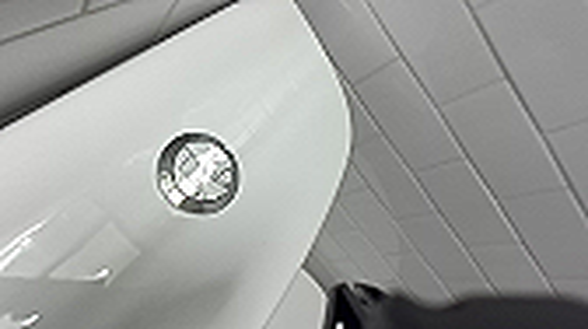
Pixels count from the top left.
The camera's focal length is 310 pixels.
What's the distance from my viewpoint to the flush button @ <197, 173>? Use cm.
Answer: Roughly 21.5 centimetres.
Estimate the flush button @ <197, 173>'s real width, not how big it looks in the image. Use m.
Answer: Roughly 0.052 metres.
